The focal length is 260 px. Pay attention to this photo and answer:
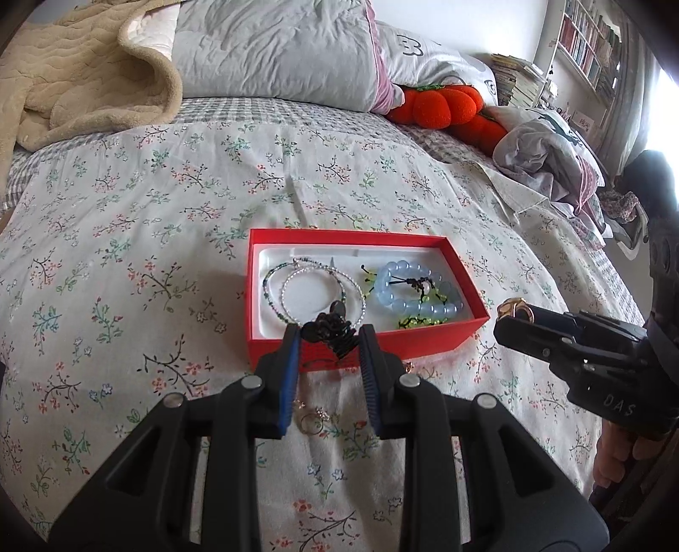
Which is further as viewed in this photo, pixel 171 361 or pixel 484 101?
pixel 484 101

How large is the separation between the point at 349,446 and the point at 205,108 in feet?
1.967

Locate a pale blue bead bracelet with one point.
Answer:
(417, 292)

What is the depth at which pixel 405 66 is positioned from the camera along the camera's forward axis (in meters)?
0.622

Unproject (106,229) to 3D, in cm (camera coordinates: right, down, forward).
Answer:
(-25.4, -4.4, 21.8)

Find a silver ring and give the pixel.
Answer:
(312, 422)

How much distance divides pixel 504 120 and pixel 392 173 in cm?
63.1

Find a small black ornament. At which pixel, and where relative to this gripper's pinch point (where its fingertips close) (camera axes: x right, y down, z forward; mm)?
[331,331], offset (2, -6, -14)

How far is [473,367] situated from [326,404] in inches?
5.50

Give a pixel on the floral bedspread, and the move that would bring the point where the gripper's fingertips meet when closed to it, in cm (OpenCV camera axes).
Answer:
[127,255], offset (-19.7, -4.7, 7.2)

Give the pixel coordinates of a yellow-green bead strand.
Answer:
(425, 320)

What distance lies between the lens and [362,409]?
164 millimetres

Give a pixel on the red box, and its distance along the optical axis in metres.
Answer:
[458, 265], 0.209 metres

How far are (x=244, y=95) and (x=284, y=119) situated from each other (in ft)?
0.793

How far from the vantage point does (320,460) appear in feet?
0.458

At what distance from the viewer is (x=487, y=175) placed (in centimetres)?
47.2

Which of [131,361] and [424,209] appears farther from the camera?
[424,209]

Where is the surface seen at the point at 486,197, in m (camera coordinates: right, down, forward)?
(0.330, -0.147, 0.460)

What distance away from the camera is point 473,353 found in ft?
0.688

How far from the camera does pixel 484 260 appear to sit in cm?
32.0

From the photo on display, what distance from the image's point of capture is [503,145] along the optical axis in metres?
0.562

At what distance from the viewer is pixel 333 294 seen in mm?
189

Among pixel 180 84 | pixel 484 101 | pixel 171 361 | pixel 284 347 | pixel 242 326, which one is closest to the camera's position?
pixel 284 347
